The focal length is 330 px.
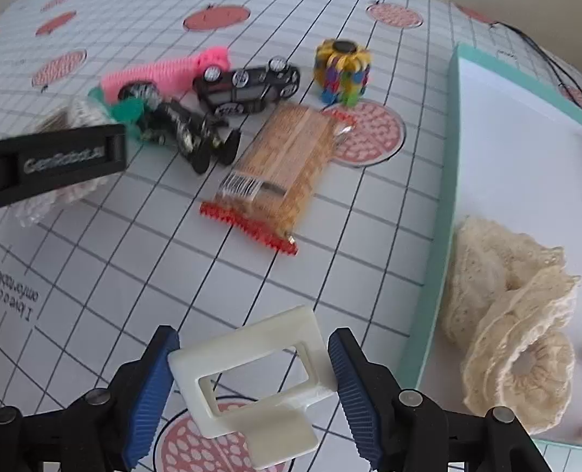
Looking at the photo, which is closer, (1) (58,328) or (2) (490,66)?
(1) (58,328)

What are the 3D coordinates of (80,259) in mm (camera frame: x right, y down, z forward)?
(-141, 15, 192)

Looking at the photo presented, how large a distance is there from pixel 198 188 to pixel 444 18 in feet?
1.367

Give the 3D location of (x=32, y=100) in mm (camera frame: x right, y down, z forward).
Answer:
(-292, -164, 276)

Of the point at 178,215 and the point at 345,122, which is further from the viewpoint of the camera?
the point at 345,122

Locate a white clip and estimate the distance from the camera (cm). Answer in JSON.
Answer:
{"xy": [254, 383], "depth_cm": 16.5}

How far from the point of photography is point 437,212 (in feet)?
0.693

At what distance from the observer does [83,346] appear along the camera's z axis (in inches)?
6.57

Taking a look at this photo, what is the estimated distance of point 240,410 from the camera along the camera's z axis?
99 millimetres

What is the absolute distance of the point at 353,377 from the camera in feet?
0.290

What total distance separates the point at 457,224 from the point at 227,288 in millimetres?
157

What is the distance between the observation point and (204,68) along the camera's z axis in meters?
0.236

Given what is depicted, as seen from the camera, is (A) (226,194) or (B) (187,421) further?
(A) (226,194)

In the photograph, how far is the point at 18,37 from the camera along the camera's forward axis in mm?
378

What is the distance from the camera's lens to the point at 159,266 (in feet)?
0.631

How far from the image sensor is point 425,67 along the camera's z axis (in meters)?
0.293

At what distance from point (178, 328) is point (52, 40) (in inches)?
19.37

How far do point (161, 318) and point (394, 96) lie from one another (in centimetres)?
25.5
